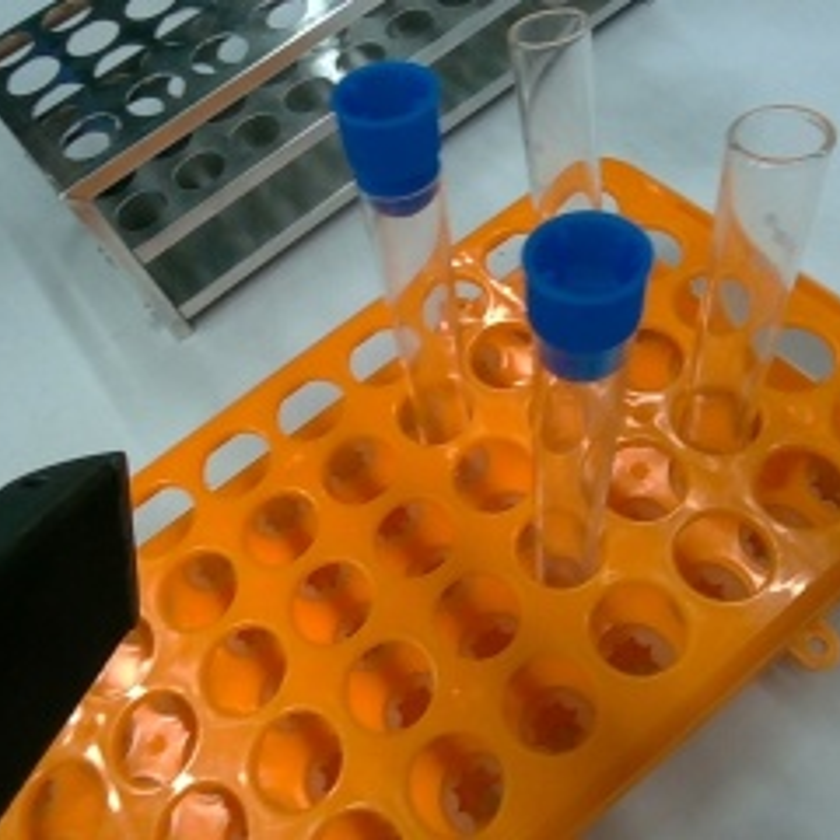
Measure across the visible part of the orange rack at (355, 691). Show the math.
Physical span ≈ 12.3 cm
Edge pixels: (304, 350), (614, 795)
Apparent span = sqrt((614 - 304)^2 + (795 - 350)^2) = 542 px
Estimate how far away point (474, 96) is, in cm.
29.1
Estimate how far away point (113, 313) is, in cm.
29.3
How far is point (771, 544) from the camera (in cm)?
14.8
